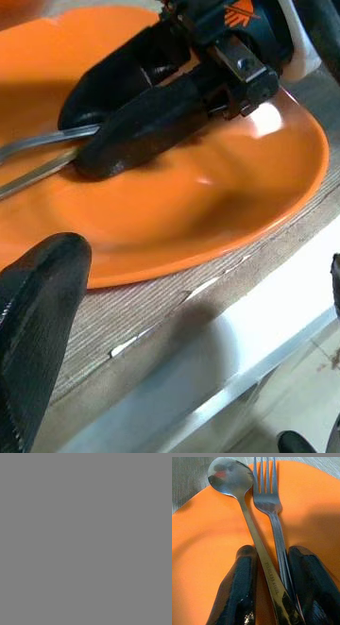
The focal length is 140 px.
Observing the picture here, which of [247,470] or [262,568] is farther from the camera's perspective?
[247,470]

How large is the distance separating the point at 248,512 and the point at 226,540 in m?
0.029

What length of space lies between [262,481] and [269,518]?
0.125ft

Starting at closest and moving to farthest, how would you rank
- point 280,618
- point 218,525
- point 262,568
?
point 280,618
point 262,568
point 218,525

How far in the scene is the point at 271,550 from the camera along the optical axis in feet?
0.332

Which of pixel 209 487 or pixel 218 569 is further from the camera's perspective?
pixel 209 487

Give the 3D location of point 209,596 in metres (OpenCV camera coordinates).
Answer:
(-0.029, 0.034, 0.088)

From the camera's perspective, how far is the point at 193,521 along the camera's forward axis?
0.346ft

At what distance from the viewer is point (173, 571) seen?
0.094m

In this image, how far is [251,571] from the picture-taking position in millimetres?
70

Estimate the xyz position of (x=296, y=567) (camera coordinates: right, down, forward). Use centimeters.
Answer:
(2.3, 1.5, 8.1)

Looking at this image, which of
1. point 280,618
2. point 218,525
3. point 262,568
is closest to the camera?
point 280,618

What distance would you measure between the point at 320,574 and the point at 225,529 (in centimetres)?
7.6

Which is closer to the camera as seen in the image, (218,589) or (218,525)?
(218,589)

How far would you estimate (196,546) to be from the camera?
9.9 cm

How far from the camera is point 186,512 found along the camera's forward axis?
108 mm

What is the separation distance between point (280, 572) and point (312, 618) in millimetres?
32

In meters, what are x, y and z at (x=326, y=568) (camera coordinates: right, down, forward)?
(0.035, 0.014, 0.068)

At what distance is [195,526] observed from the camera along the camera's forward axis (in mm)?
104

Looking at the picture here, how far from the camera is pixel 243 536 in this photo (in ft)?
0.356

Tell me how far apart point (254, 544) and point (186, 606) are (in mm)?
56

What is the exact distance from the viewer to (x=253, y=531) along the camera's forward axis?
0.107 meters

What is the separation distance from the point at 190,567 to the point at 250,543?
0.044 meters
